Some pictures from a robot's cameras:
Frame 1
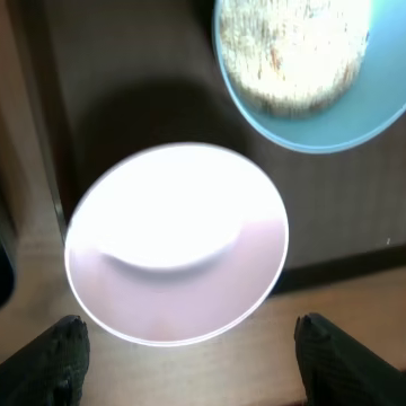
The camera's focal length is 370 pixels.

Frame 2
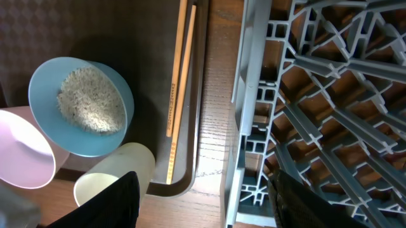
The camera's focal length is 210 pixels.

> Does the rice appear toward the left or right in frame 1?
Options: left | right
right
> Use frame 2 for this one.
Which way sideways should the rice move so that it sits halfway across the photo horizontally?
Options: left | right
right
